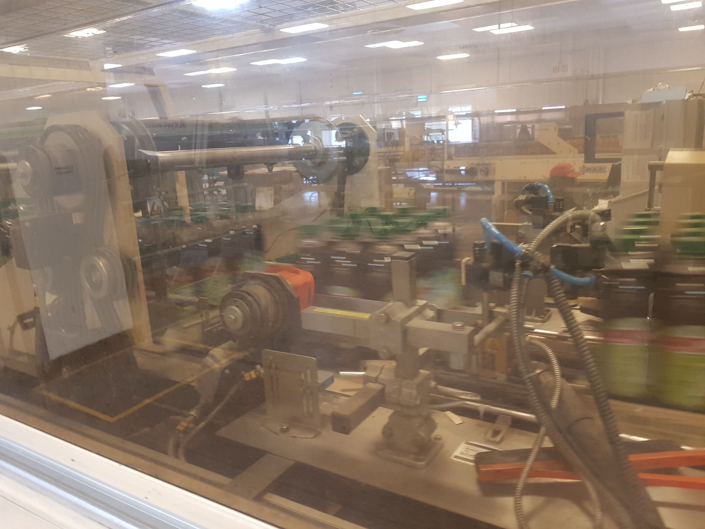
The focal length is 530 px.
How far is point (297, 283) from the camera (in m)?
1.220
